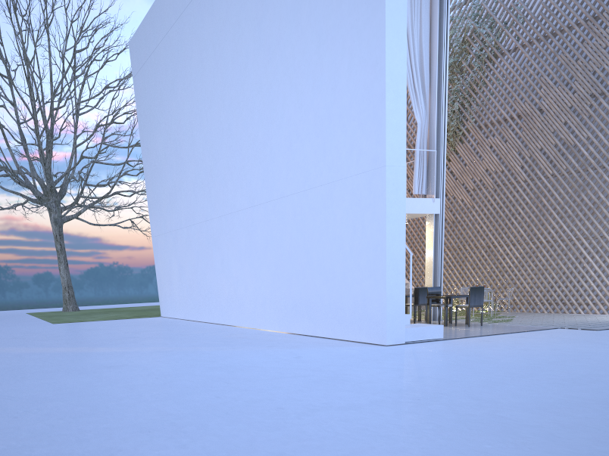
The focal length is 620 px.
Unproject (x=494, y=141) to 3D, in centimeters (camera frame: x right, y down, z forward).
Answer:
(259, -108, 969)

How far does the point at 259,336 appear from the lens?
276 inches

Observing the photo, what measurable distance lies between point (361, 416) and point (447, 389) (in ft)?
2.46

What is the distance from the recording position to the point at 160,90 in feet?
36.2

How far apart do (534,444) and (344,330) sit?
4019 millimetres

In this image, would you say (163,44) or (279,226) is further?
(163,44)

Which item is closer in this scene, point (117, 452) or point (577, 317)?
point (117, 452)

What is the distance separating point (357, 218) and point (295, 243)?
1.25 meters

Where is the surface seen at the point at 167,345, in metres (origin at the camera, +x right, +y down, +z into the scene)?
(-1.37, 1.09, 6.33)

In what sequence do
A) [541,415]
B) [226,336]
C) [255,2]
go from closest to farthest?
[541,415], [226,336], [255,2]

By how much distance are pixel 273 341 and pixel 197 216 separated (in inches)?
153

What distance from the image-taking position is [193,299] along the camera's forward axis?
33.7ft

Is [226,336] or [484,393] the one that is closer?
[484,393]

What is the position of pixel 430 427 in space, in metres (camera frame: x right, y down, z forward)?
(0.50, 0.73, 2.38)

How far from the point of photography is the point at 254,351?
5.49 m

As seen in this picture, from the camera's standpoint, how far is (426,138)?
8200 mm

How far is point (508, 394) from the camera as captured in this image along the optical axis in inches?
119

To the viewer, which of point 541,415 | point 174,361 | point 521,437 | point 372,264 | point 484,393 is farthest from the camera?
point 372,264

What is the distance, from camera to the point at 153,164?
11745 mm

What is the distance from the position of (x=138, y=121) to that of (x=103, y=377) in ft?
28.3

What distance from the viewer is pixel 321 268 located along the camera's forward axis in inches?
255

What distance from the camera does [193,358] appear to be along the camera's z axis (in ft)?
17.0

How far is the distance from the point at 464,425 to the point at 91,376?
114 inches
